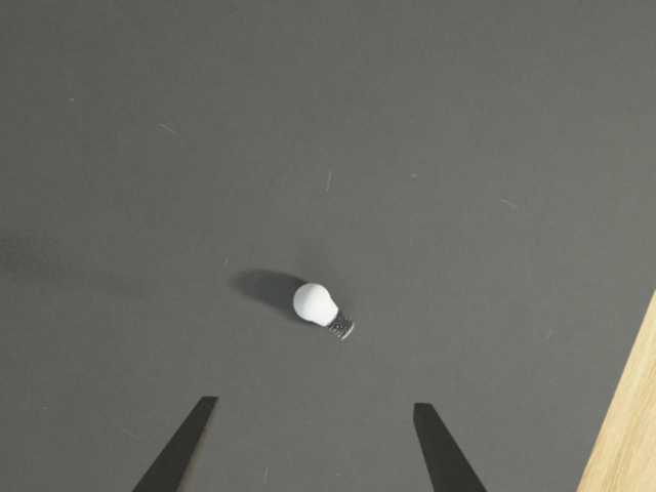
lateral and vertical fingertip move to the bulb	Right: 0.0 inches / up: 0.4 inches
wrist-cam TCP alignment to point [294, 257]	Left: 0.5 inches / up: 1.3 inches
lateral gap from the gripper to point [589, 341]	Right: 5.7 inches
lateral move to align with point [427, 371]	Right: 2.4 inches
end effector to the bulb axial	2.7 inches
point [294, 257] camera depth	9.1 inches
